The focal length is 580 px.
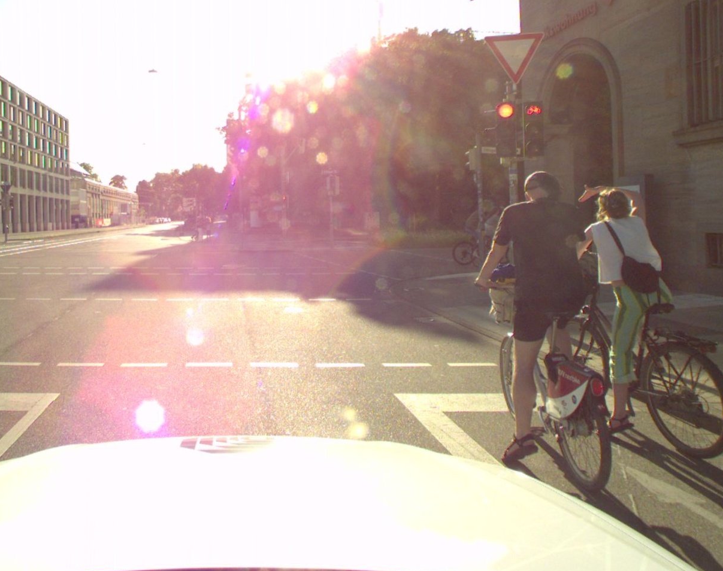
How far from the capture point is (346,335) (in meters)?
8.11

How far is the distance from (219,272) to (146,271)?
2236mm

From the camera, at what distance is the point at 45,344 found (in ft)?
21.7

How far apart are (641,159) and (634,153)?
0.58 feet

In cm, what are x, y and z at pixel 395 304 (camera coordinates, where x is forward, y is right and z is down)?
(1116, 48, 32)

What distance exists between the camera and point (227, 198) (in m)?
70.5

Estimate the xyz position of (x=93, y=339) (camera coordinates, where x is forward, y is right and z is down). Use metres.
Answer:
(7.11, -3.51, 0.73)

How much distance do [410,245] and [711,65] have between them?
50.9 ft

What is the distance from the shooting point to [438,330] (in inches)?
342

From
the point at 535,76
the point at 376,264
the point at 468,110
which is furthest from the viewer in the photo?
the point at 468,110

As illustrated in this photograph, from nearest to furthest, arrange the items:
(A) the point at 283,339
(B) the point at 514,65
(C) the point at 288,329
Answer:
(A) the point at 283,339
(C) the point at 288,329
(B) the point at 514,65

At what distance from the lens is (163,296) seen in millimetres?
11238

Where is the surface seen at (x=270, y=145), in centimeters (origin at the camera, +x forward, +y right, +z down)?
(4435, -733, -1075)

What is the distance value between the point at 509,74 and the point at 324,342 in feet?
16.0

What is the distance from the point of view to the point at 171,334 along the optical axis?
7583 millimetres

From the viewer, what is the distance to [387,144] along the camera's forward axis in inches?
1667

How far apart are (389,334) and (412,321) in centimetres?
117

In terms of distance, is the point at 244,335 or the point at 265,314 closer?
the point at 244,335

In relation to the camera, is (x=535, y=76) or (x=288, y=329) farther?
(x=535, y=76)

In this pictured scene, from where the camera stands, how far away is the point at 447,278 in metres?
15.1

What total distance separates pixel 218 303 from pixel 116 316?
2.10 meters

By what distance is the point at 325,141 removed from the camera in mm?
43023

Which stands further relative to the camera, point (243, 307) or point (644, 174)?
point (644, 174)
